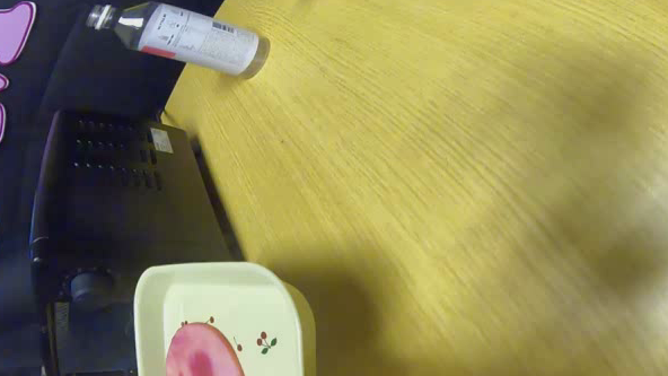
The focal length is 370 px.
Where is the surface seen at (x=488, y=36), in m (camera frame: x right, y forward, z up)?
(0.095, 0.197, 0.110)

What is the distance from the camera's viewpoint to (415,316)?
20.8 cm

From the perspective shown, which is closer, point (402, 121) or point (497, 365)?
point (497, 365)

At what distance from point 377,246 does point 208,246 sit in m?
0.15

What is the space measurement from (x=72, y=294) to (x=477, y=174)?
296 mm

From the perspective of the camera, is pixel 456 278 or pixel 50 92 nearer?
pixel 456 278

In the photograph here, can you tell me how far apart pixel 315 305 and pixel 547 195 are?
19.1 cm

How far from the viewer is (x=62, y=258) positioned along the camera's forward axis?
20.8 cm

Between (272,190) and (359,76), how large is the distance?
0.448 ft

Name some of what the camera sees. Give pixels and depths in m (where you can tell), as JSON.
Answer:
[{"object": "wooden desk", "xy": [529, 198], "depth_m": 0.172}, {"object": "cream square plate", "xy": [202, 289], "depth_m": 0.196}, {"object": "black toaster oven", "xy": [112, 198], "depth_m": 0.278}, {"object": "clear bottle", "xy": [185, 37]}]

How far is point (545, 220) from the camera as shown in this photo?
0.539 ft

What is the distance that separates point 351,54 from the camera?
0.28m

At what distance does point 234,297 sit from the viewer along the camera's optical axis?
180 millimetres

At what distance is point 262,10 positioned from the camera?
0.40 meters

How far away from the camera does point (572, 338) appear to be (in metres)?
0.14

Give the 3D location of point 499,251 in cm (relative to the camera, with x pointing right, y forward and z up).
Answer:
(8.8, 17.9, -3.5)

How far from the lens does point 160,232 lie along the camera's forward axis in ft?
0.93

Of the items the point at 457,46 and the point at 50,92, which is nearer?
the point at 457,46
